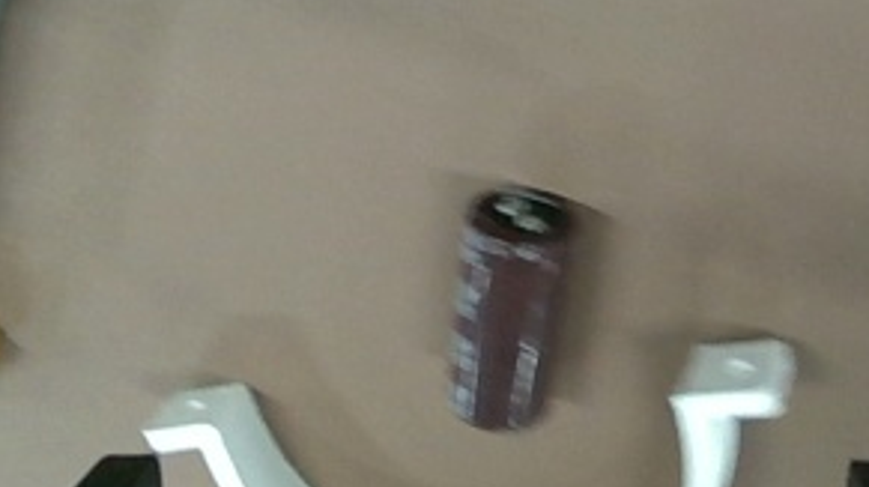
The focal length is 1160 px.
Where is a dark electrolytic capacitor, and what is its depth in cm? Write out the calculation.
Location: (518, 237)
Edge pixels: (484, 428), (525, 190)
Size in pixels = √((525 − 484)² + (428 − 190)²) = 242 px
Real size ≈ 6.6 cm
Distance = focal length × real size / size in pixels = 1160 × 6.6 / 242 = 31.6 cm
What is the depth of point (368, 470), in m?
0.37
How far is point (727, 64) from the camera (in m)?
0.29
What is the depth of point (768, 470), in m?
0.33
